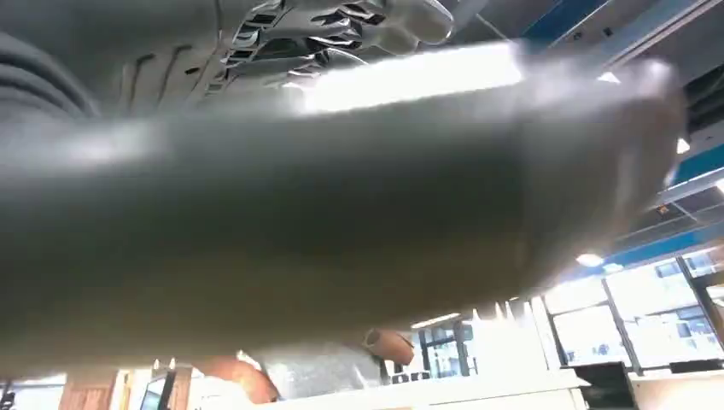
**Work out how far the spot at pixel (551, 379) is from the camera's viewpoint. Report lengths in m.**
0.338 metres.

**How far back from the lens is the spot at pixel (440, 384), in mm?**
282 millimetres.

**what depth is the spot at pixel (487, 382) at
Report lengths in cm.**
30.1 centimetres.

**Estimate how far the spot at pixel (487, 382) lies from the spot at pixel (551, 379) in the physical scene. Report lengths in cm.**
8.2 centimetres.

